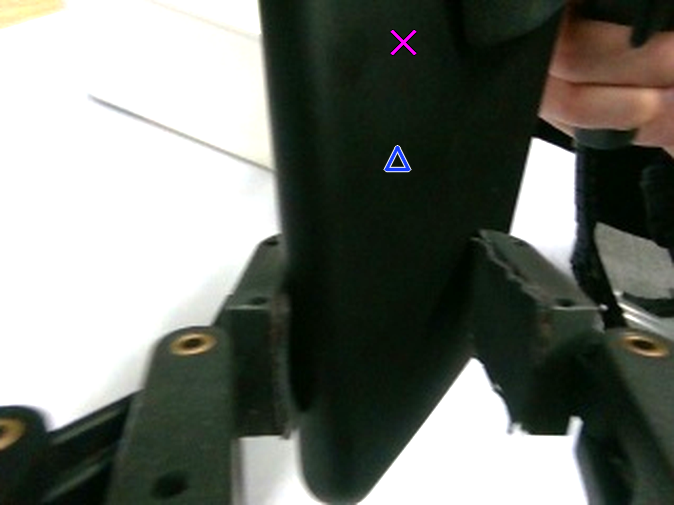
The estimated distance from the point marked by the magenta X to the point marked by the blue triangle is 2.2 cm.
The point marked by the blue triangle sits 9.5 cm from the camera.
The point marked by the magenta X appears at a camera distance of 8.4 cm.
